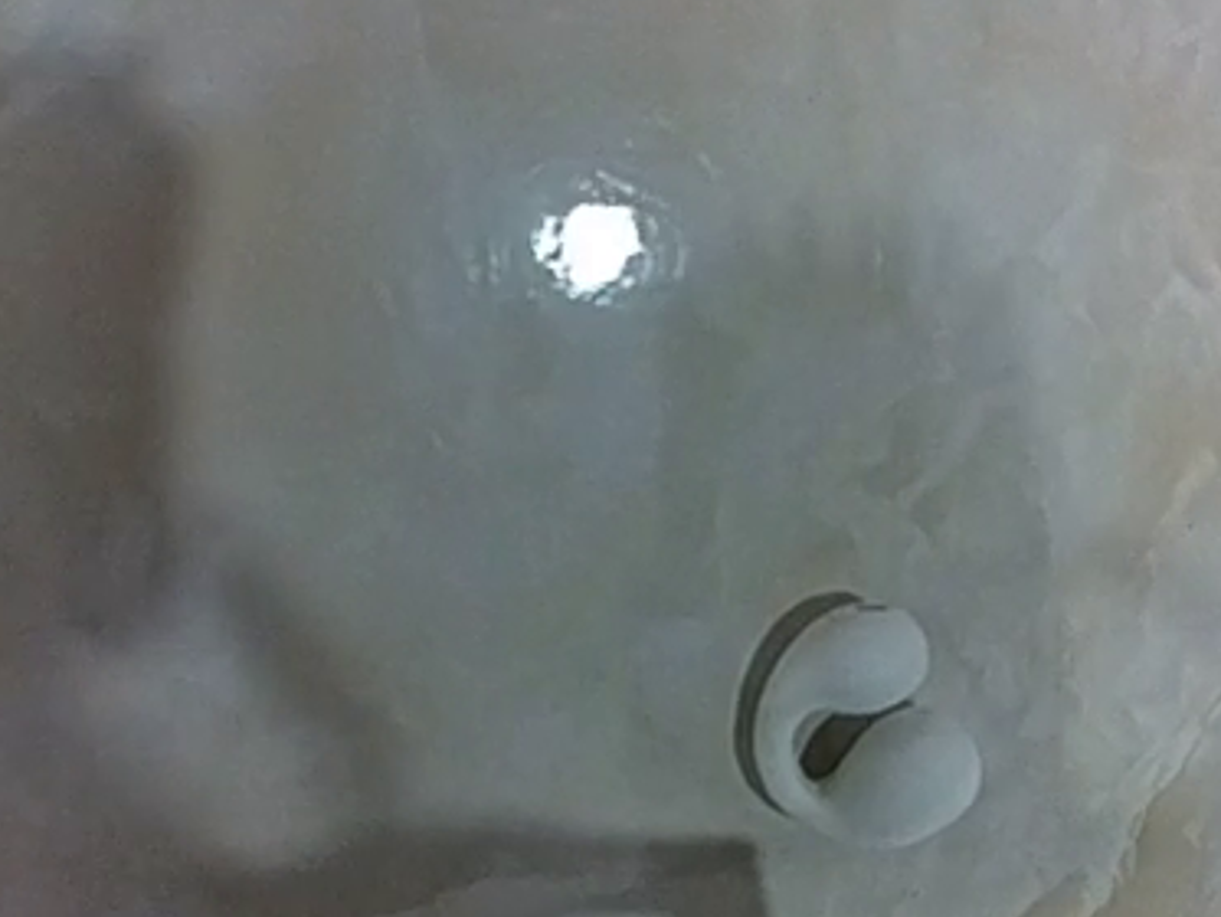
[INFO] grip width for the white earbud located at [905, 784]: 0.020 meters.
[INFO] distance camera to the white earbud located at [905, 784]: 0.117 meters.
